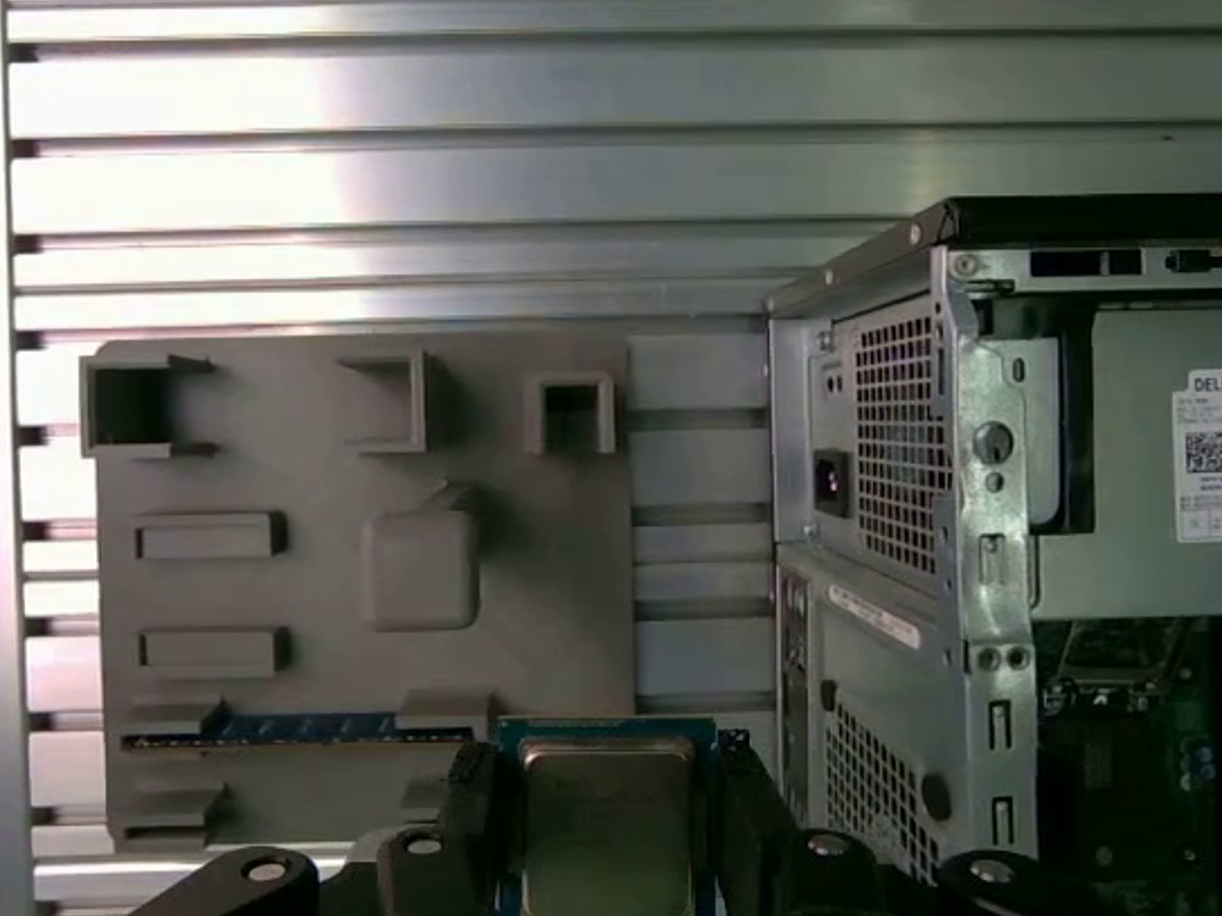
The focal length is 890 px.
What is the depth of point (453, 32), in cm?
37.1
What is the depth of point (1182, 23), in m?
0.377
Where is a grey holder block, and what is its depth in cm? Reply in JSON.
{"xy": [568, 406], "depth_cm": 35.2}
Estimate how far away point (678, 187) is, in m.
0.373
